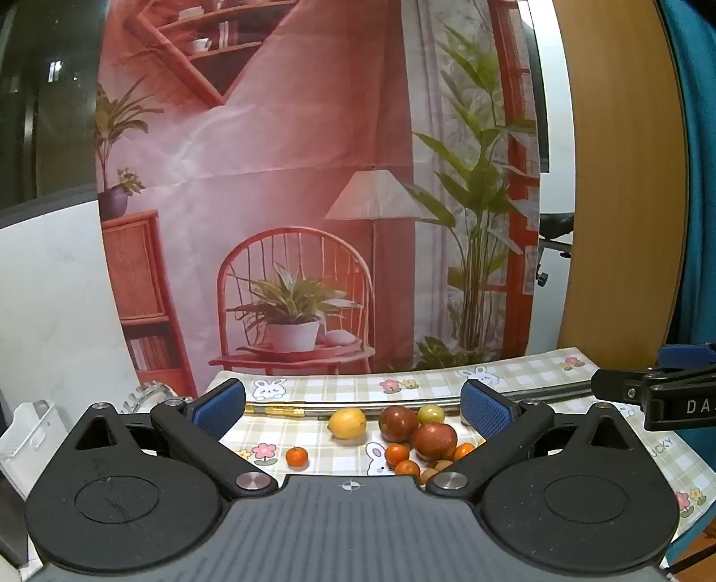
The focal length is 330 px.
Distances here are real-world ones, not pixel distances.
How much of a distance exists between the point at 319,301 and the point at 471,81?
721mm

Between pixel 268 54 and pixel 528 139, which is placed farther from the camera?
pixel 528 139

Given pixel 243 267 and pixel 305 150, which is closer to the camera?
pixel 305 150

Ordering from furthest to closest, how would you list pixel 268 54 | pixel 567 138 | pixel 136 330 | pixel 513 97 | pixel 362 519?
1. pixel 567 138
2. pixel 136 330
3. pixel 513 97
4. pixel 268 54
5. pixel 362 519

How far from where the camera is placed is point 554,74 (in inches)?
38.40

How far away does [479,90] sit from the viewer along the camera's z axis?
0.708 meters

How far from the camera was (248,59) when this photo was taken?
635 millimetres

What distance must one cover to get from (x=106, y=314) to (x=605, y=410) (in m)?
1.444

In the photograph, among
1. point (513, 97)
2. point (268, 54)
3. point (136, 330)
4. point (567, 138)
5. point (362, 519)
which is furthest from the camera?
point (567, 138)

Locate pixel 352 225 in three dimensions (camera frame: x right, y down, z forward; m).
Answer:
(0.003, -0.188, 0.804)

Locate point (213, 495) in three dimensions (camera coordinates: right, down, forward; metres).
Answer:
(-0.027, 0.038, 0.053)

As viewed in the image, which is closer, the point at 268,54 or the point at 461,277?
the point at 268,54

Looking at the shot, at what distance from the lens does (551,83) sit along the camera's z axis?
3.312 feet

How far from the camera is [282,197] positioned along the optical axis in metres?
0.764

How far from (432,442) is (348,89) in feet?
2.532

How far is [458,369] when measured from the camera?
738 millimetres

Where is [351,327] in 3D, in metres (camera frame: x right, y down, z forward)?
(-0.001, 0.066, 0.898)

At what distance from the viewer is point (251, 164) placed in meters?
0.731

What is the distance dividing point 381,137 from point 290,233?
0.327m

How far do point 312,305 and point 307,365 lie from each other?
0.583ft

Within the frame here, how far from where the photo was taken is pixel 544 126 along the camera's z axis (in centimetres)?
109.1

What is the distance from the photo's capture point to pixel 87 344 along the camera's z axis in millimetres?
1030

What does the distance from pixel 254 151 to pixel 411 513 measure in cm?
81.8
